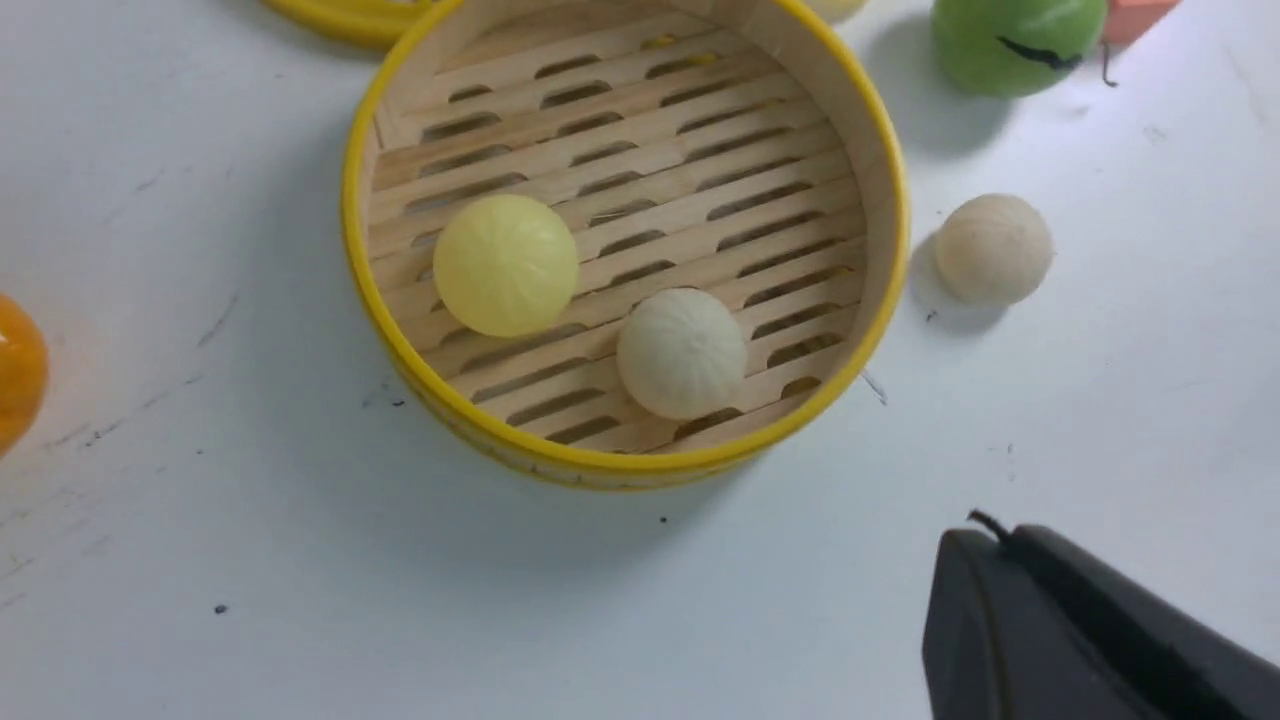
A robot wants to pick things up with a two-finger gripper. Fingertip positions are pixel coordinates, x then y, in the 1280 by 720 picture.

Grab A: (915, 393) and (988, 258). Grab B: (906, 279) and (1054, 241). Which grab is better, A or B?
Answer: B

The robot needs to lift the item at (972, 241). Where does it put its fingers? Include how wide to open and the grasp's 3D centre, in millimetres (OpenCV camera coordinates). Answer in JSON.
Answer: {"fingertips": [[934, 199], [1029, 321]], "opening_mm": 72, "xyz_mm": [157, -52, 422]}

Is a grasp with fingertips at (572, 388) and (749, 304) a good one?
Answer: Yes

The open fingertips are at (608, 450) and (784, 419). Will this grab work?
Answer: No

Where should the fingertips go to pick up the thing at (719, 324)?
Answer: [[566, 364], [782, 355]]

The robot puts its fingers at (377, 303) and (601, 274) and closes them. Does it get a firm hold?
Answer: No

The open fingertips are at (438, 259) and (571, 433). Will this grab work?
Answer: No

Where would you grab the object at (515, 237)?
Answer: [[409, 281], [602, 278]]

